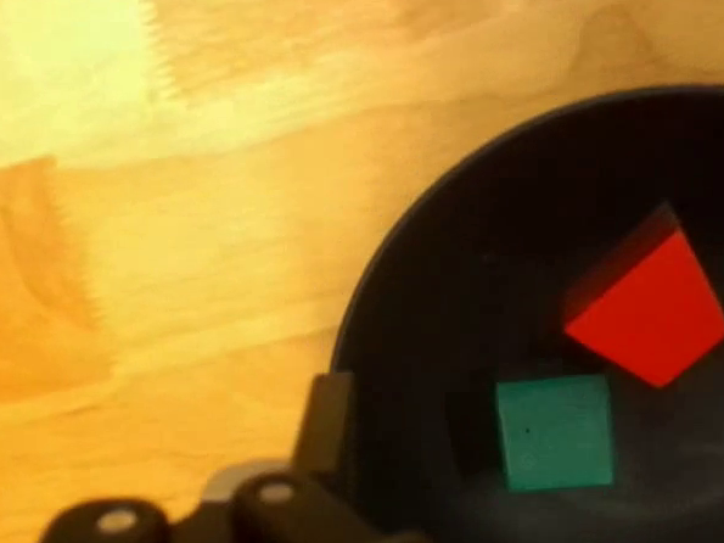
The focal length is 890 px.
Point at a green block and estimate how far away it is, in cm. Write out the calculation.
Location: (553, 412)
Opposite edges: (501, 437), (610, 429)
Size in the image = √((610 − 501)² + (437 − 429)²) = 109 px
Real size ≈ 3.3 cm
Distance = focal length × real size / size in the image = 890 × 3.3 / 109 = 26.9 cm
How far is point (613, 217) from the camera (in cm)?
26.4
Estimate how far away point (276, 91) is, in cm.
27.7
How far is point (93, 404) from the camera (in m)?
0.313
